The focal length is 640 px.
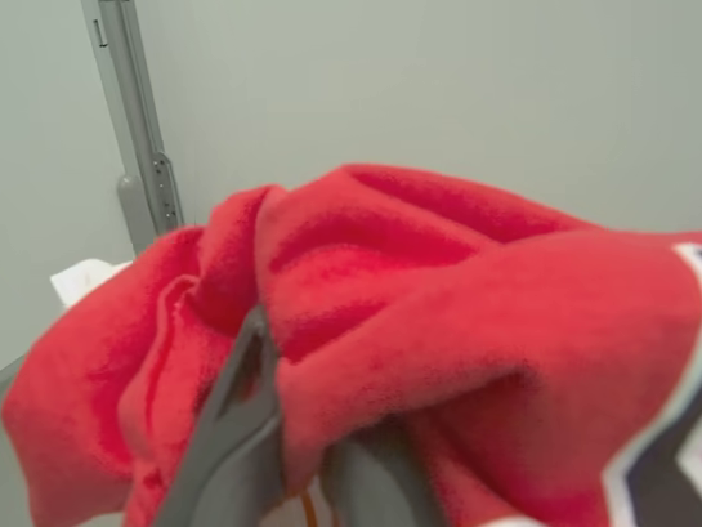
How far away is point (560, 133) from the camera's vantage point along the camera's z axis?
0.72 metres

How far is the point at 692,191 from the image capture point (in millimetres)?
691

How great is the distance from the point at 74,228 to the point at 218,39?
331 millimetres

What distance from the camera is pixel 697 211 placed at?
69.7 cm

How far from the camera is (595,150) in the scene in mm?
713

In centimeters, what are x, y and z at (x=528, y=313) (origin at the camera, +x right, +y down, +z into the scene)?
(2.2, 0.6, 8.4)

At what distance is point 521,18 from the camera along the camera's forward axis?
2.236 feet

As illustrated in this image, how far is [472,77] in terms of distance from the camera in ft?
2.41

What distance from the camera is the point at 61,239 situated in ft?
2.74

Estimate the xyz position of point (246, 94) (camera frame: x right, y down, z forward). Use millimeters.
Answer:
(-147, -237, 879)

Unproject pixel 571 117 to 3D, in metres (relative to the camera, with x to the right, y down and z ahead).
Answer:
(0.234, -0.156, 0.708)

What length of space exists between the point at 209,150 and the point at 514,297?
92.6 cm

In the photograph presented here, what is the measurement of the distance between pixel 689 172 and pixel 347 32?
1.328 ft

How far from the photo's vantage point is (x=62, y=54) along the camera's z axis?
2.517 feet

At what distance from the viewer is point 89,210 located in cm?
86.2

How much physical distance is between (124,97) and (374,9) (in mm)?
386

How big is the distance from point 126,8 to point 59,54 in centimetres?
16.3
